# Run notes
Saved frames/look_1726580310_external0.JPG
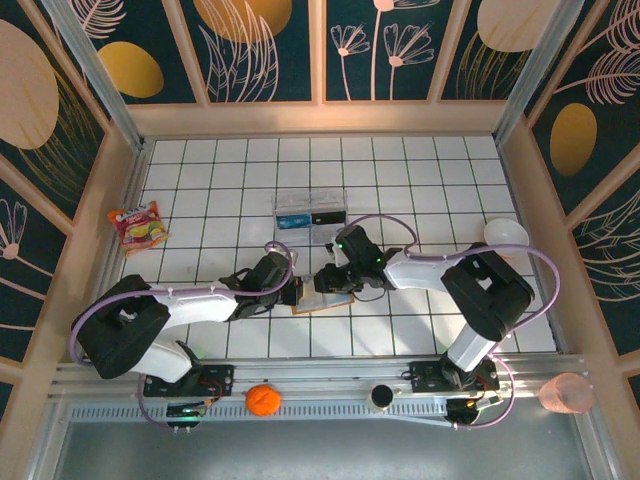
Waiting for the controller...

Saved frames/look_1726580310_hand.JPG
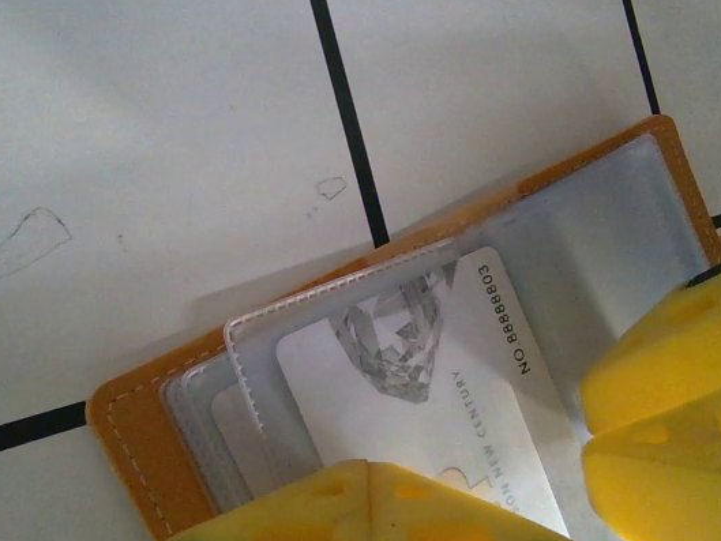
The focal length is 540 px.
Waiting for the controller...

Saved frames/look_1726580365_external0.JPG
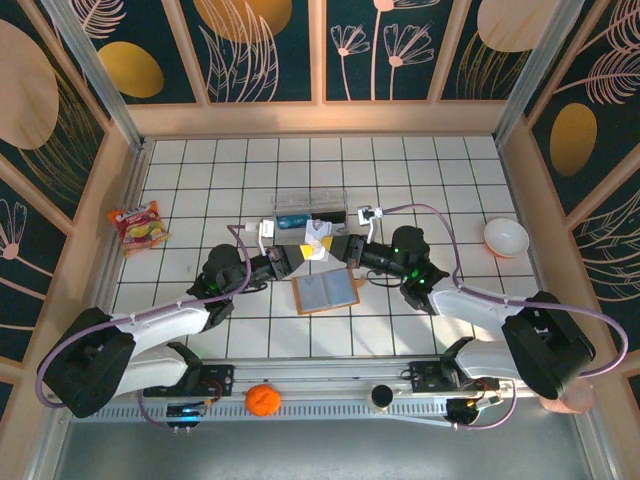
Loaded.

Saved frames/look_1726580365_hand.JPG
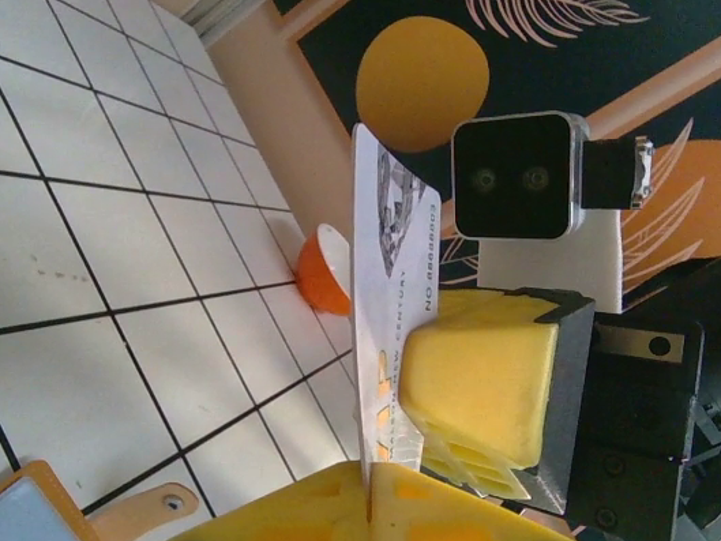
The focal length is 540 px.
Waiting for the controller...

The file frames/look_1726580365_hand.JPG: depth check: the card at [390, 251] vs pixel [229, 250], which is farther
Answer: Pixel [229, 250], by depth.
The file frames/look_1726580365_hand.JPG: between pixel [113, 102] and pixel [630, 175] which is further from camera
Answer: Pixel [113, 102], it's more distant.
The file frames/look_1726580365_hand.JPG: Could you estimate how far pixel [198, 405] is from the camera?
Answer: It's about 0.365 m away.
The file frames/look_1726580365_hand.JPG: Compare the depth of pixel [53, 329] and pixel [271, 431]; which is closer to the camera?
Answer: Pixel [53, 329] is closer to the camera.
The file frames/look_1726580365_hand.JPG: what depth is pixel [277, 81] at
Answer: Approximately 0.784 m.
